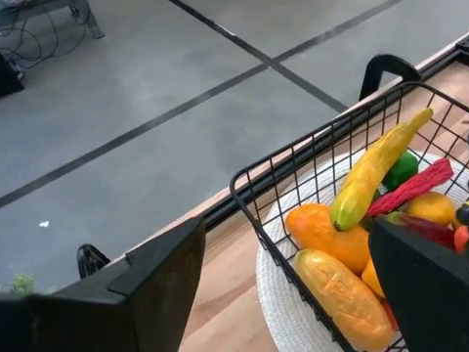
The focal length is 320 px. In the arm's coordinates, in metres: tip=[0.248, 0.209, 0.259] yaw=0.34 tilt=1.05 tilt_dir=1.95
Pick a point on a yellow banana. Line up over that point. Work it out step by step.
Yellow banana: pixel (378, 168)
Going straight down, the gripper lands: below the picture
Offset right in the picture ≈ 0.112 m
Offset up in the picture ≈ 0.198 m
Picture right, in the arm's axes = (cos(yaw), sin(yaw)) = (cos(0.34), sin(0.34)) = (0.943, 0.333)
Picture up, in the arm's axes = (-sin(yaw), cos(yaw)) = (-0.333, 0.943)
Move = offset right * picture right + offset up * picture up = 0.112 * (0.943, 0.333) + 0.198 * (-0.333, 0.943) = (0.040, 0.224) m
New position = tip + move = (0.248, 0.209) + (0.040, 0.224) = (0.288, 0.433) m
Distance to move = sqrt(0.040^2 + 0.224^2) = 0.228 m
Lined up to begin with (within 0.02 m)? 0.228 >= 0.02, so no
